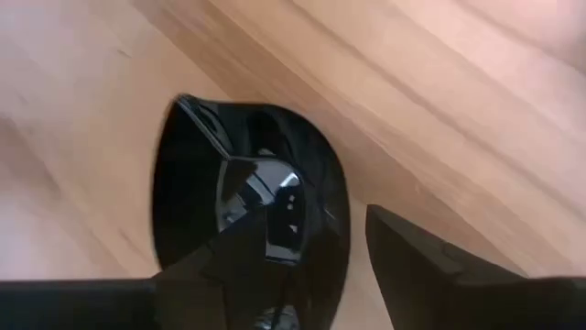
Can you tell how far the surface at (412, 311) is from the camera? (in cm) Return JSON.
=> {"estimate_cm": 7.4}
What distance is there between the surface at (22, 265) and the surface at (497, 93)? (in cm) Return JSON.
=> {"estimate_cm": 27.4}
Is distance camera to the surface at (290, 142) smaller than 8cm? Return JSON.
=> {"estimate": false}
